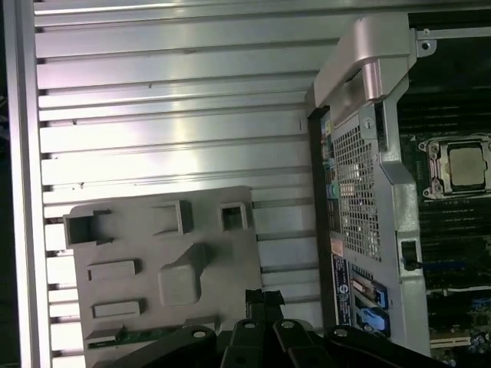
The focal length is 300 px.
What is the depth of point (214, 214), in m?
0.361
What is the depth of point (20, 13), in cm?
37.3
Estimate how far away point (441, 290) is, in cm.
29.0
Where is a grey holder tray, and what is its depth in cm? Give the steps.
Location: (123, 238)
Opposite edges: (76, 287), (259, 257)
Size in pixels = sqrt((259 - 76)**2 + (287 - 257)**2) = 185 px
True size ~ 21.8 cm
Distance from the camera = focal length * true size / size in pixels = 300 * 21.8 / 185 = 35.4 cm
